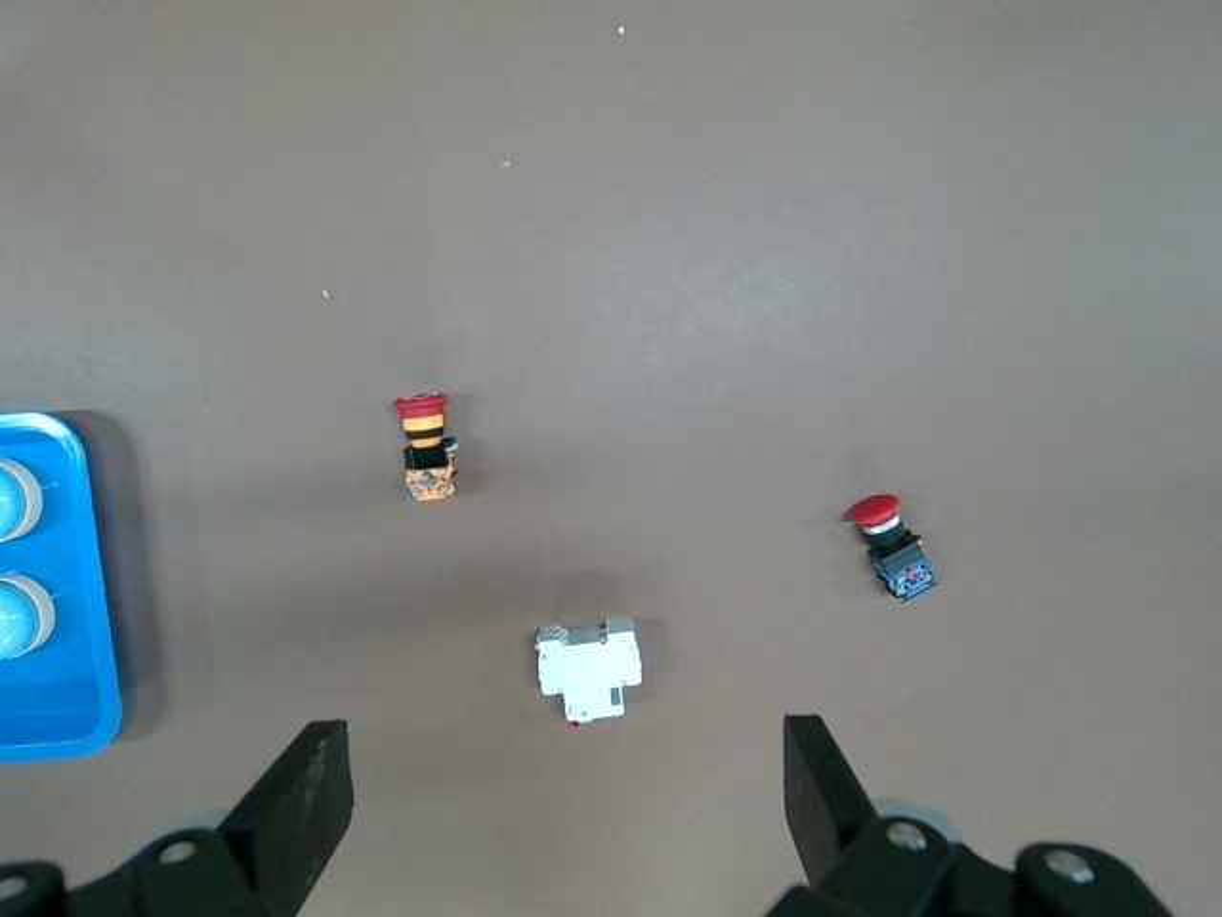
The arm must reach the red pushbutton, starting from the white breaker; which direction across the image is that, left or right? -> right
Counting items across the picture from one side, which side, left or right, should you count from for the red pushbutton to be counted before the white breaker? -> right
